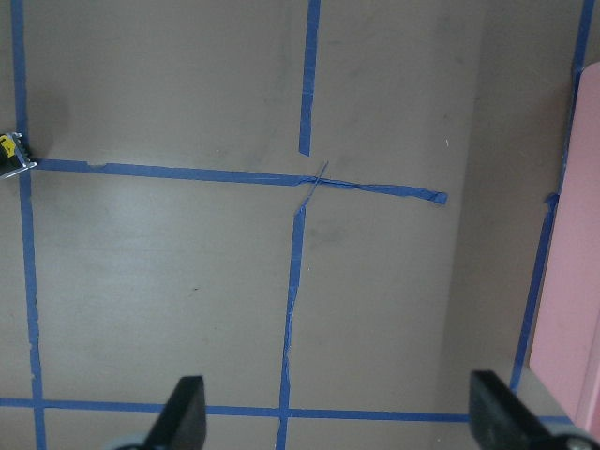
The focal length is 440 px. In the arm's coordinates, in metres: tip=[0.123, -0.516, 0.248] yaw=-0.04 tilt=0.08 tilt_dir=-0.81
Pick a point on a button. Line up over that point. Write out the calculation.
Button: pixel (9, 152)
Where the gripper would land: (301, 246)
Offset right in the picture ≈ -0.232 m
Offset up in the picture ≈ 0.092 m
Picture right, in the arm's axes = (cos(yaw), sin(yaw)) = (cos(-0.04), sin(-0.04)) = (0.999, -0.040)
Picture up, in the arm's axes = (-sin(yaw), cos(yaw)) = (0.040, 0.999)
Move = offset right * picture right + offset up * picture up = -0.232 * (0.999, -0.040) + 0.092 * (0.040, 0.999) = (-0.228, 0.101) m
Goal = tip + move = (0.123, -0.516) + (-0.228, 0.101) = (-0.105, -0.415) m
Distance to move = sqrt((-0.228)^2 + 0.101^2) = 0.249 m
Lined up before moving (within 0.02 m)? 0.249 >= 0.02, so no
